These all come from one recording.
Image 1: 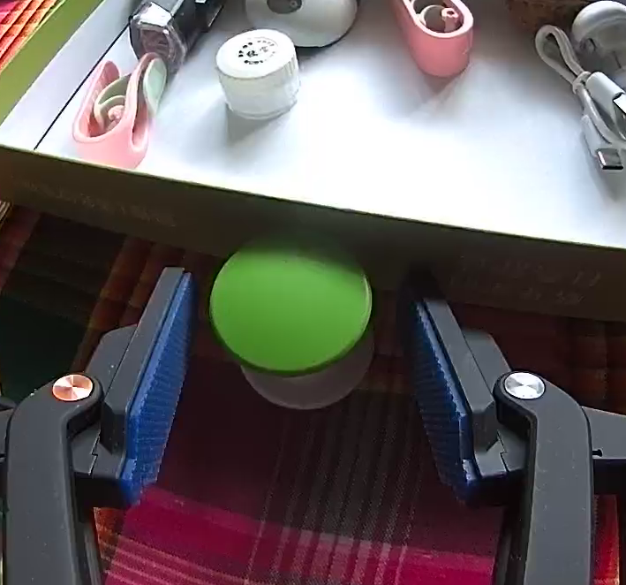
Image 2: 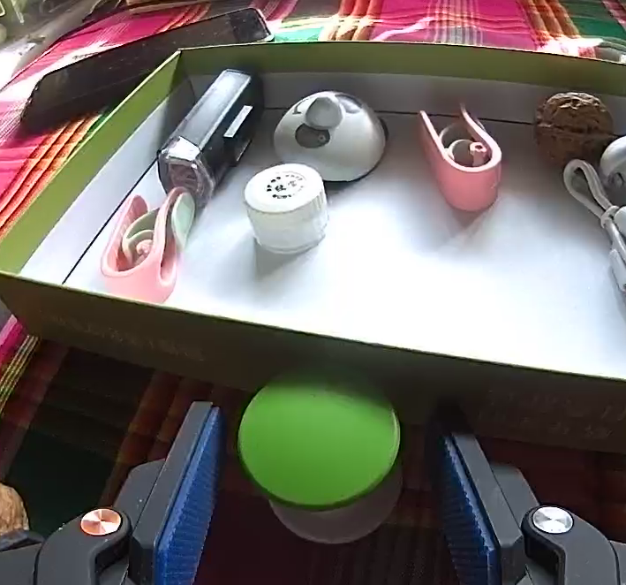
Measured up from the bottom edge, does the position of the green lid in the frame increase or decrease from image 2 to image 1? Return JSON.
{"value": "increase"}
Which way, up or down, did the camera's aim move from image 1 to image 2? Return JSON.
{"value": "up"}
